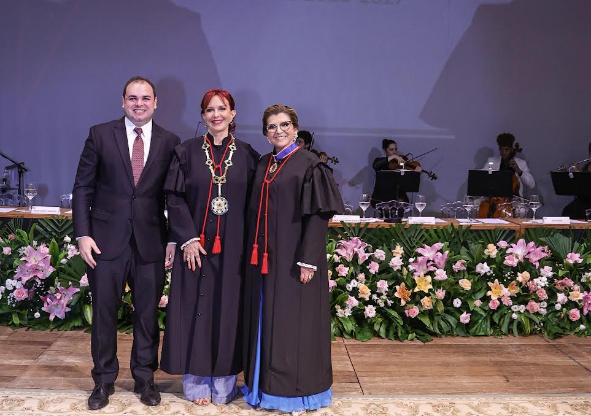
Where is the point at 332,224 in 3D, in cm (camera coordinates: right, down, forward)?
(27, 12, 426)

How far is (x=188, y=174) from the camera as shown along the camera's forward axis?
2811 millimetres

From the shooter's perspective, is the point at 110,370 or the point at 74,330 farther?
the point at 74,330

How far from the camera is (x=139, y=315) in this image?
9.34 feet

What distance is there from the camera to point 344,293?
12.7 feet

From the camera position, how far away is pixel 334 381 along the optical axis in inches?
126

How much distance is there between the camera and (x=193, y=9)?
727cm

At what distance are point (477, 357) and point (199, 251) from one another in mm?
1925

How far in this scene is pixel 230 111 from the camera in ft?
9.23

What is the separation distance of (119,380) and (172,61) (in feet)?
16.6

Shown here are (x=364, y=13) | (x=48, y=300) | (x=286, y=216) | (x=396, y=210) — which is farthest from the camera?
(x=364, y=13)

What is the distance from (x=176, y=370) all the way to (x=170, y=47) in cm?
540

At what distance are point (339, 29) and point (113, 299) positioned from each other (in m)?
5.45

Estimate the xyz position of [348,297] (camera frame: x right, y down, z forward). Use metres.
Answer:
(0.35, 0.59, 3.91)

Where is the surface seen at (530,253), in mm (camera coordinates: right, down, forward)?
(1636, 314, 4090)

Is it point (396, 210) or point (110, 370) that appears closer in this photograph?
point (110, 370)

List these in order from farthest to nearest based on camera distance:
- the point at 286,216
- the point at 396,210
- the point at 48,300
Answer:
the point at 396,210 → the point at 48,300 → the point at 286,216

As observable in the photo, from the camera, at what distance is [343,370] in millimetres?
3369

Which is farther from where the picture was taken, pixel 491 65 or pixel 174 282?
pixel 491 65

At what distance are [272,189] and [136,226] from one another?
658 mm

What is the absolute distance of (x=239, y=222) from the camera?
2820 mm

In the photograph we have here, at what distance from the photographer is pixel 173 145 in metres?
2.90

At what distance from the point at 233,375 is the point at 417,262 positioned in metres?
1.64
